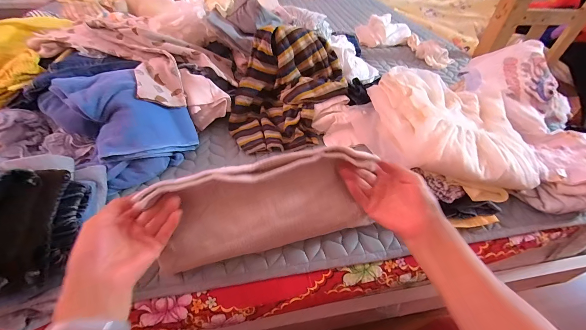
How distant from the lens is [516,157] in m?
0.432

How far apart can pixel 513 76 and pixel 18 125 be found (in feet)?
3.359

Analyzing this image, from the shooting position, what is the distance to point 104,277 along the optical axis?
265mm

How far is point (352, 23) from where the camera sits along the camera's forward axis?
3.808 ft

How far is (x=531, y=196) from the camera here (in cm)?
46.4

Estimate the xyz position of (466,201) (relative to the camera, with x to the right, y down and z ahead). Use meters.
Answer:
(0.294, 0.062, 0.440)

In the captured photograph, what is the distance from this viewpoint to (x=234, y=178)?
31.9 cm

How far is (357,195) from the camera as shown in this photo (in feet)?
1.237

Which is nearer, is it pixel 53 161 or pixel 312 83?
pixel 53 161

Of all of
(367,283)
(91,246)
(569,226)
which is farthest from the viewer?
(569,226)

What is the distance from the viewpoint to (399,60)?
0.883 m

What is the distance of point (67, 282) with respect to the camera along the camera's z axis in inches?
9.97

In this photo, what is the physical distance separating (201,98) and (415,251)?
1.603 ft

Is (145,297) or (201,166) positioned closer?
(145,297)

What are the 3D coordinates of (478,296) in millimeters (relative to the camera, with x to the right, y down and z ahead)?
(218, 154, 305)

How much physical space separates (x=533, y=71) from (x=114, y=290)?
2.807ft

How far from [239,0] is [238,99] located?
0.721ft

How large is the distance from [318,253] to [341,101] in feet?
1.137

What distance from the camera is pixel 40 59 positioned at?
0.541 meters

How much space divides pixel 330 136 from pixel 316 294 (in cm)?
32.8

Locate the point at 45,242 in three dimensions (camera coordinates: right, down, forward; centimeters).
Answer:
(-30.9, 9.7, 32.4)

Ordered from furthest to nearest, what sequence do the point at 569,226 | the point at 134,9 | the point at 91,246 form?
the point at 134,9
the point at 569,226
the point at 91,246

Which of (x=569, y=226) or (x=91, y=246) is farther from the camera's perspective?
(x=569, y=226)
